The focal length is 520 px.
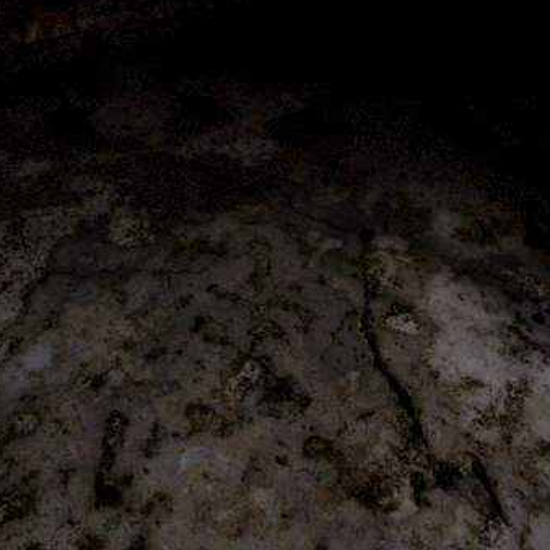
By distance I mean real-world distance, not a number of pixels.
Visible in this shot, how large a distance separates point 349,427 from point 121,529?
0.63m

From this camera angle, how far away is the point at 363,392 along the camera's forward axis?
1527 mm

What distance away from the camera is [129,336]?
5.37 feet

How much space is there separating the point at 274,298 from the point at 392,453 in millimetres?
658

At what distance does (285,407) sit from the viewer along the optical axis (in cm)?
148

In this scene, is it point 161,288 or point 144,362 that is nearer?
point 144,362

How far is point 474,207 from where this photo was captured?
224 centimetres

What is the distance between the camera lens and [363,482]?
4.35ft

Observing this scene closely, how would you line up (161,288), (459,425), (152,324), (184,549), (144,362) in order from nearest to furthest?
(184,549), (459,425), (144,362), (152,324), (161,288)

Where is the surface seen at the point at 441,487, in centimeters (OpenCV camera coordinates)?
(45, 58, 132)

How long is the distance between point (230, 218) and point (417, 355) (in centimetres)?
90

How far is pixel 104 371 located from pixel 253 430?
46 cm

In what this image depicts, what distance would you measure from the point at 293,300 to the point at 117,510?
0.84 m

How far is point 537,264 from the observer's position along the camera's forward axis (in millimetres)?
1999

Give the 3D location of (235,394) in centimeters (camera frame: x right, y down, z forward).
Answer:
(-11, 35, 150)

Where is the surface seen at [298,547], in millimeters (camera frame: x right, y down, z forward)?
(60, 659, 1203)

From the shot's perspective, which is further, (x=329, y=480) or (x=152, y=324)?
(x=152, y=324)

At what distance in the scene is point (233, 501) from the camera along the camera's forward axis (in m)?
1.28

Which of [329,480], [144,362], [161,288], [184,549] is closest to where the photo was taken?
[184,549]

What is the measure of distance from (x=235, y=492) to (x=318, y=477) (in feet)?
0.71

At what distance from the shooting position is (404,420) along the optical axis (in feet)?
4.80

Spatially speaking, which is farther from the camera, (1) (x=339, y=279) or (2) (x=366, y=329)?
(1) (x=339, y=279)

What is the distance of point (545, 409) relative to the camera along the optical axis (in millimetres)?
1513
